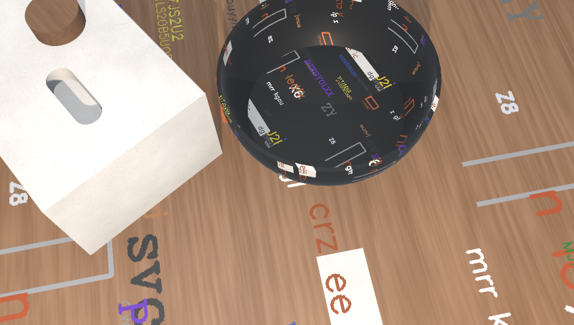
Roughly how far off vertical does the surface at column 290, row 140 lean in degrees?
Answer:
90
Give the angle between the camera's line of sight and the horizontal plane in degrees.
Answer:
64
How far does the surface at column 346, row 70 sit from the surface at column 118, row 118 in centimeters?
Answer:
15.3
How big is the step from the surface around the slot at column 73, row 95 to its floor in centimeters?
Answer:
1.1
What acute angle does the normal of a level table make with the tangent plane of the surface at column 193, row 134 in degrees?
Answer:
0
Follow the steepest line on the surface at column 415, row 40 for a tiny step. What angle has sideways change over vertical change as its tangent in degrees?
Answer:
5
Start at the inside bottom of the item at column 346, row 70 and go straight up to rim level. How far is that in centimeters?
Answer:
4.1
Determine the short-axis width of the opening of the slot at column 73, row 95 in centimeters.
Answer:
1.5
